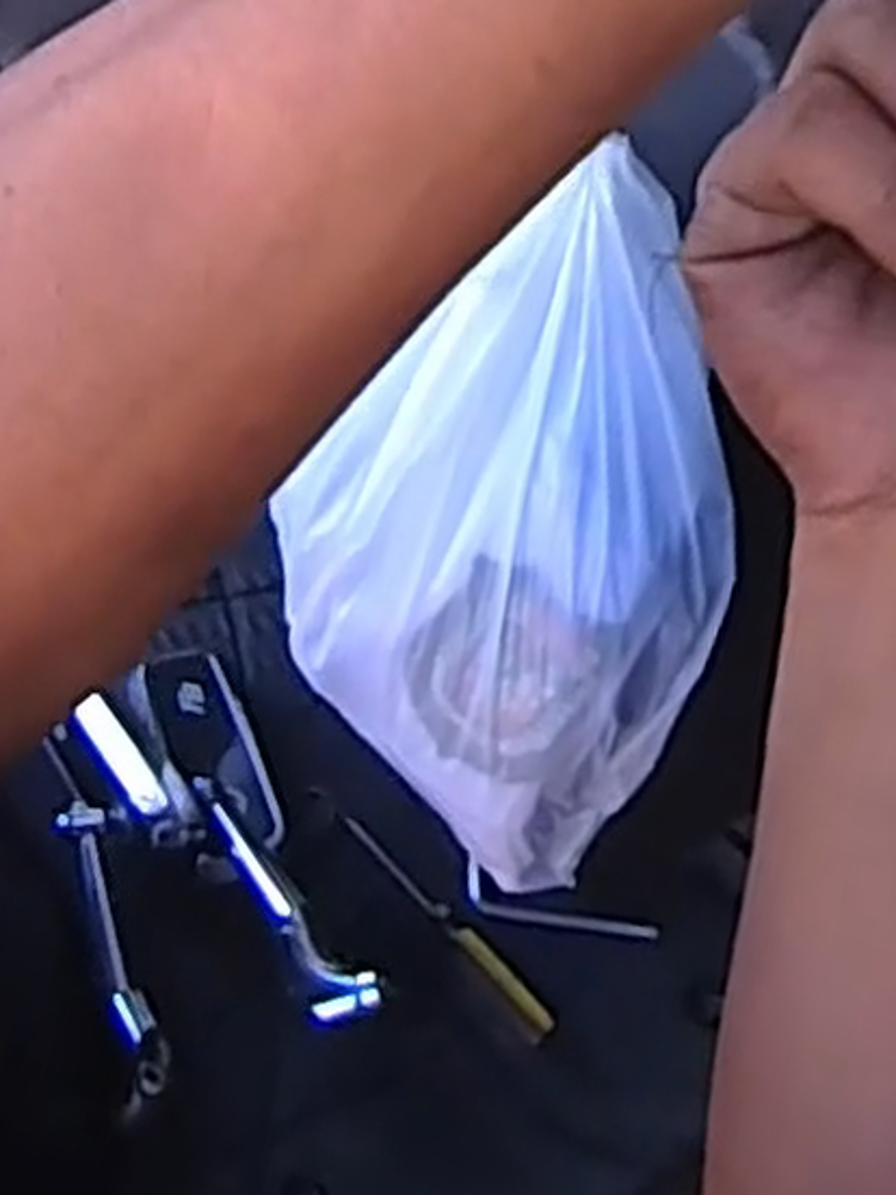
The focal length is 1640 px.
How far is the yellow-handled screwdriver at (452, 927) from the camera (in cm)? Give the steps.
Edges: (354, 817), (543, 1042)
Actual size across the view ~ 11.7 cm
Size in the image = sqrt((543 - 354)**2 + (1042 - 817)**2) = 294 px
Depth = focal length * actual size / size in the image = 1640 * 11.7 / 294 = 65.3 cm
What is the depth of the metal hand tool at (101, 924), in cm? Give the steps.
Edges: (61, 726), (144, 1117)
Actual size across the view ~ 15.3 cm
Size in the image = sqrt((144 - 61)**2 + (1117 - 726)**2) = 400 px
Depth = focal length * actual size / size in the image = 1640 * 15.3 / 400 = 62.7 cm
